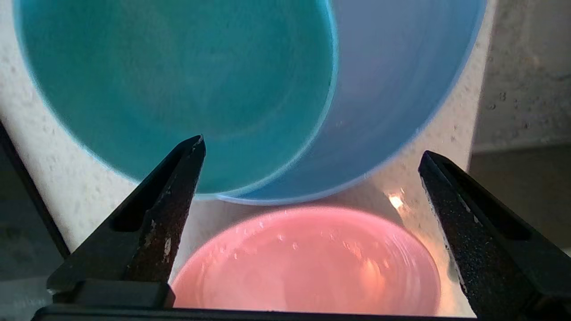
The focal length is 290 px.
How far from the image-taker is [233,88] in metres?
0.156

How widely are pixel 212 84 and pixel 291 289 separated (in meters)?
0.164

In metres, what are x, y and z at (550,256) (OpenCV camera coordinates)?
(0.062, 0.022, 0.067)

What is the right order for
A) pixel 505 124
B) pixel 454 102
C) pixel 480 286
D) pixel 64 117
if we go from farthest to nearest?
pixel 505 124
pixel 454 102
pixel 64 117
pixel 480 286

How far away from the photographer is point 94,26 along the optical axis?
0.124m

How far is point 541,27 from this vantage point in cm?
40.2

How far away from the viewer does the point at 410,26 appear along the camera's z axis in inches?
6.21

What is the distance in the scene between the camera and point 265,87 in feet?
0.513

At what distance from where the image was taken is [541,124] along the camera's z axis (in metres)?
0.451

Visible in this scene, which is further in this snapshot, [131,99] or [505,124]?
[505,124]

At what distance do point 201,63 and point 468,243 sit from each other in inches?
5.52

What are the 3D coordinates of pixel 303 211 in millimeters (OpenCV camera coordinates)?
(11, 30, 183)

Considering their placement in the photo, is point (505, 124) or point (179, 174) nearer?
point (179, 174)

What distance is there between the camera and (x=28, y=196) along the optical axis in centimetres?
17.1

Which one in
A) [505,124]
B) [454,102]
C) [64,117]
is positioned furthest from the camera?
[505,124]

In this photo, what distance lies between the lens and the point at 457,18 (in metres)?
0.148

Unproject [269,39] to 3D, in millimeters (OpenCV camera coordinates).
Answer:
(-9, -64, 149)

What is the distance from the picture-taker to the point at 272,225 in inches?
7.48

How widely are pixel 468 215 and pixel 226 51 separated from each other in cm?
13.0

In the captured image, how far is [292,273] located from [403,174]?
11.0cm

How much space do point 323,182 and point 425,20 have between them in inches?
4.10

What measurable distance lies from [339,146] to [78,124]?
0.128m

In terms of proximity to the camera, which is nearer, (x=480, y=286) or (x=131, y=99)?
(x=480, y=286)
